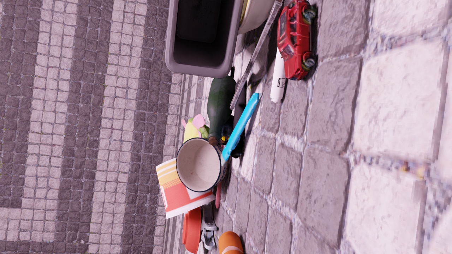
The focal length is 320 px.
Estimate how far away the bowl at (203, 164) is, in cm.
70.4
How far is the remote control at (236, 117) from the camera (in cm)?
61.7
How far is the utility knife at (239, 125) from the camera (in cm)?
56.1
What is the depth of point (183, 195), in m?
0.71
